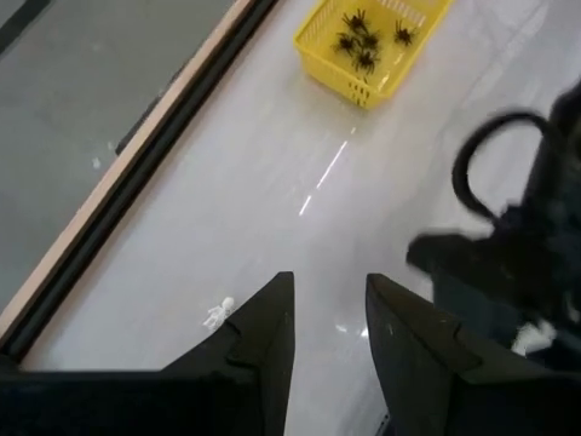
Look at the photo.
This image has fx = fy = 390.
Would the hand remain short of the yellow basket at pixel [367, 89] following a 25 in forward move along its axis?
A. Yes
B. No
B. No
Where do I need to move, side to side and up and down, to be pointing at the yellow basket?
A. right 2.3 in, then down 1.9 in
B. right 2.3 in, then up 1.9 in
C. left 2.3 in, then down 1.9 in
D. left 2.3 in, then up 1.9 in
B. right 2.3 in, then up 1.9 in
